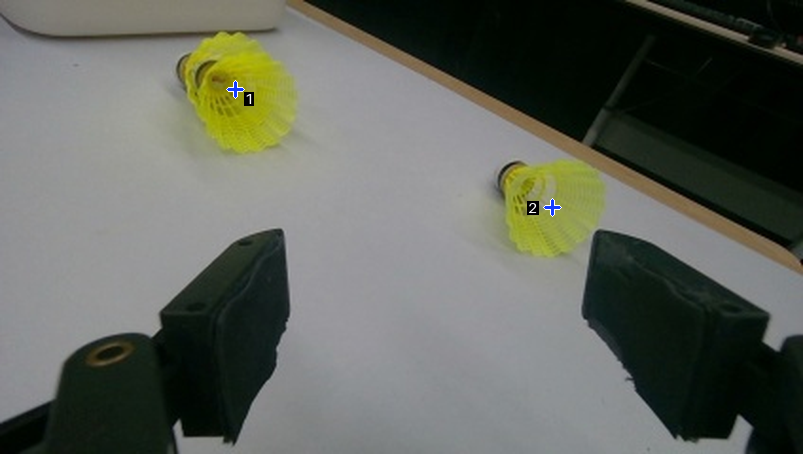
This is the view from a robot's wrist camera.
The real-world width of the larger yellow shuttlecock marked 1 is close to 6 centimeters.
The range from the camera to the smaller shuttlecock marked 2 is 28 centimeters.
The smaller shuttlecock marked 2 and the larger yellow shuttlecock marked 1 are 24 centimeters apart.
